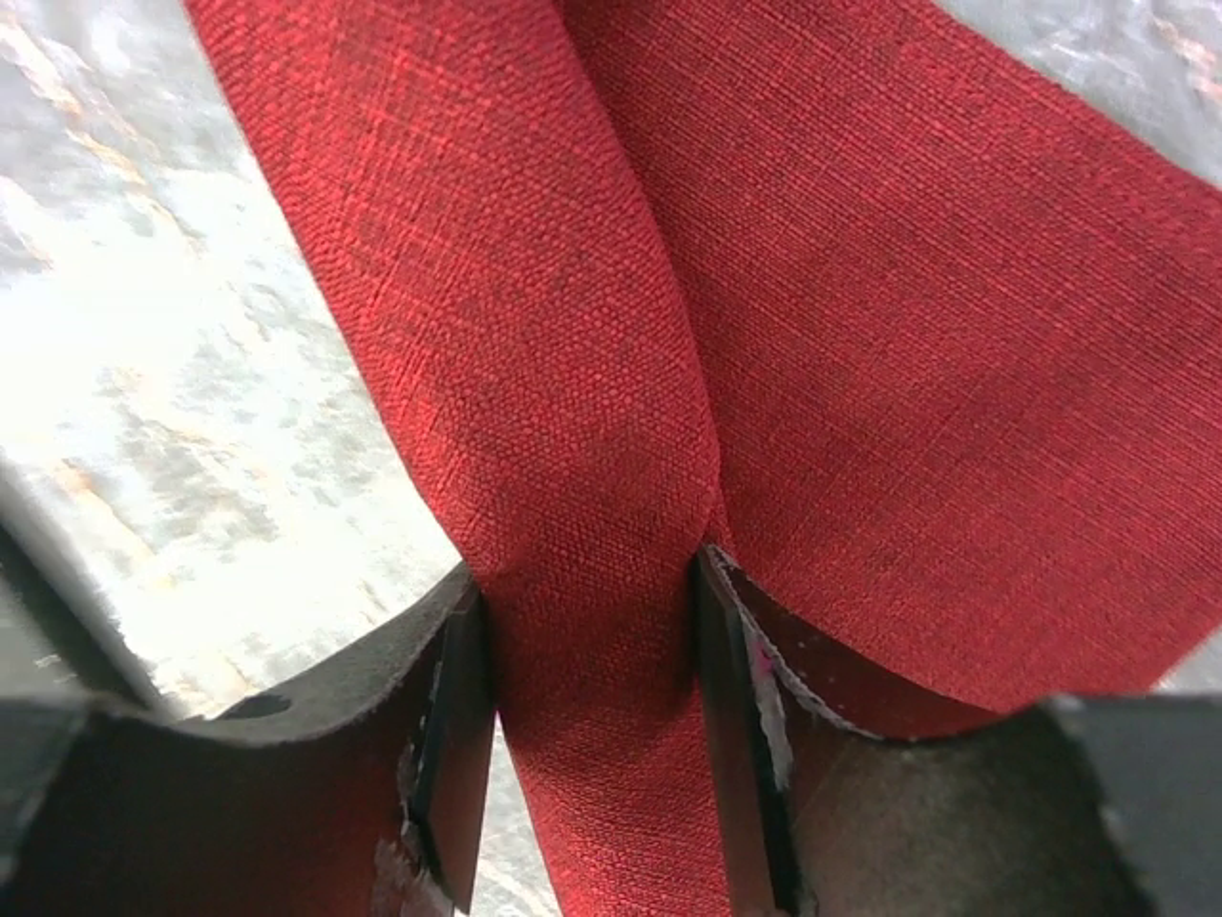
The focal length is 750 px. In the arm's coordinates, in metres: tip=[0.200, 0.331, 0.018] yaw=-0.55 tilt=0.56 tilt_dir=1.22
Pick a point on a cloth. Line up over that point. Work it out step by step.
Cloth: at (787, 281)
Where the gripper would land: (597, 564)
Offset right in the picture ≈ 0.034 m
Offset up in the picture ≈ 0.055 m
Picture right, in the arm's axes = (cos(yaw), sin(yaw)) = (cos(-0.55), sin(-0.55)) = (0.853, -0.523)
Picture up, in the arm's axes = (-sin(yaw), cos(yaw)) = (0.523, 0.853)
Move = offset right × picture right + offset up × picture up = 0.034 × (0.853, -0.523) + 0.055 × (0.523, 0.853) = (0.058, 0.029) m
Target = tip + move = (0.200, 0.331) + (0.058, 0.029) = (0.258, 0.360) m
Distance to move = √(0.058² + 0.029²) = 0.065 m
Lined up to begin with (within 0.02 m)? 0.065 ≥ 0.02, so no
